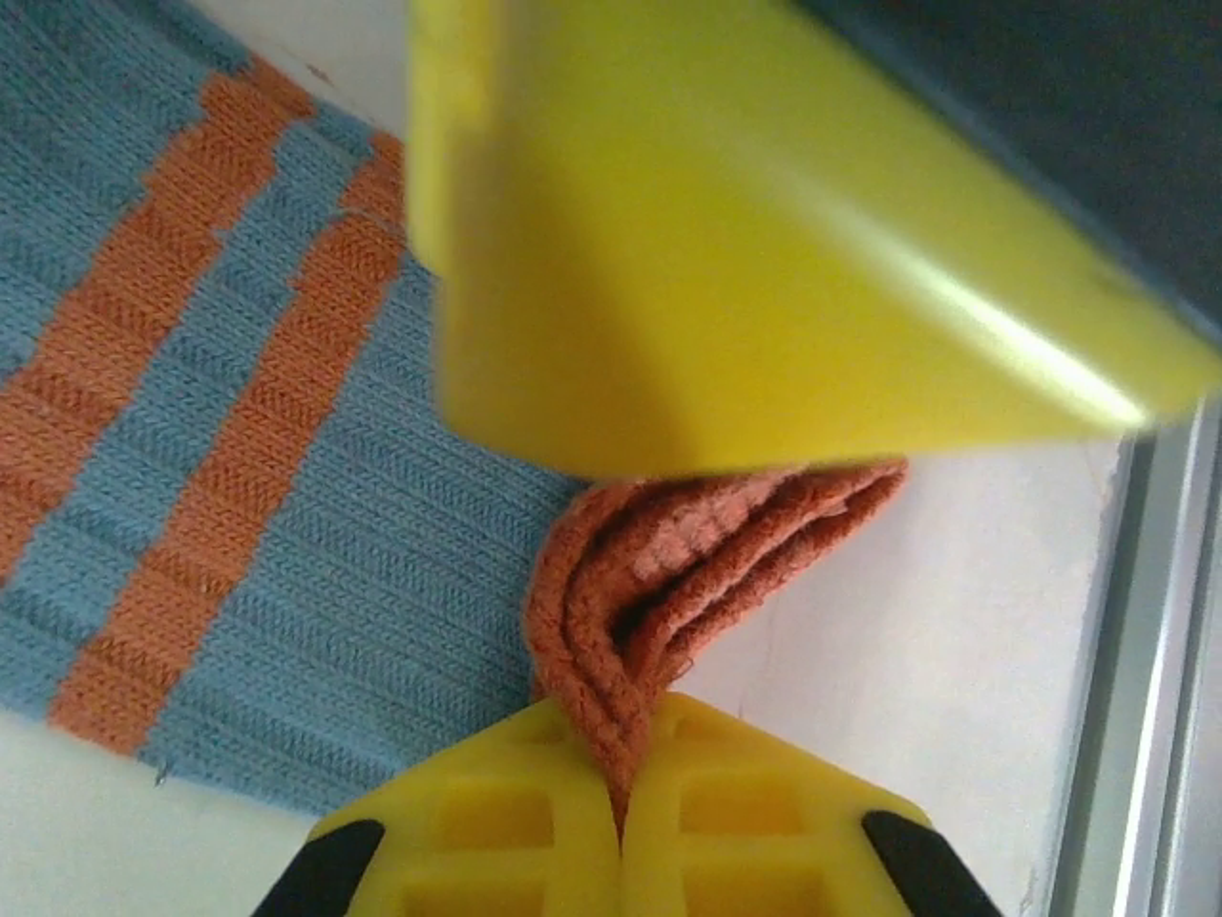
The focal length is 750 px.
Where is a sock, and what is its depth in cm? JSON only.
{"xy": [285, 516], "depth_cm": 10.0}
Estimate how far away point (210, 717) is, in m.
0.095
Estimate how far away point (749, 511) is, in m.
0.088
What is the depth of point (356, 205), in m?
0.105
